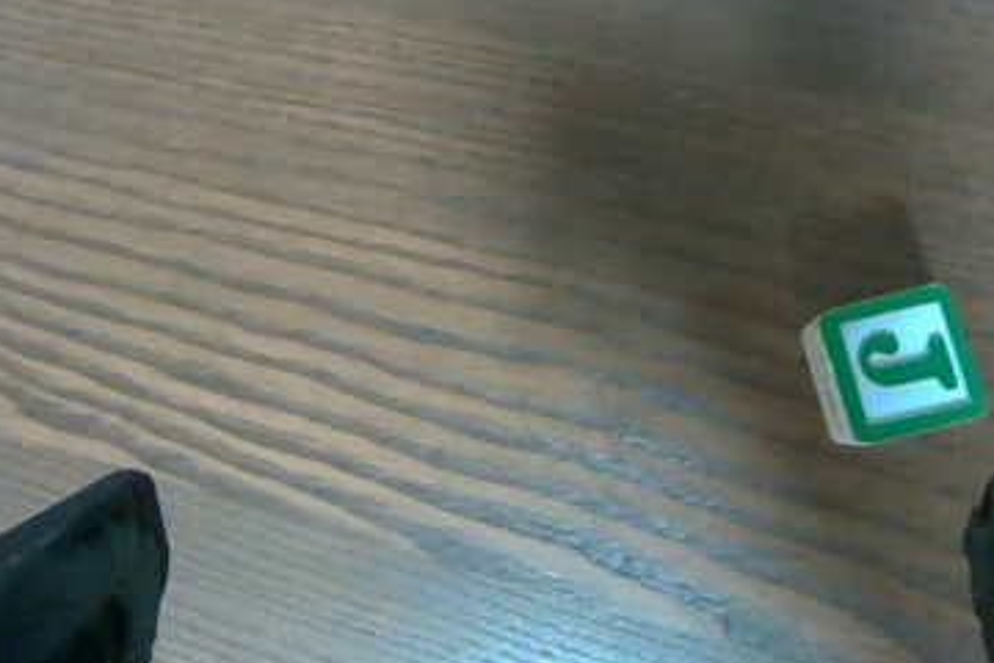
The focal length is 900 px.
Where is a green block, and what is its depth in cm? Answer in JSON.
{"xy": [887, 346], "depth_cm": 19.7}
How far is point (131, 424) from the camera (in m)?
0.247
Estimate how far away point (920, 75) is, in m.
0.241
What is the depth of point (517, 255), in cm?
24.4
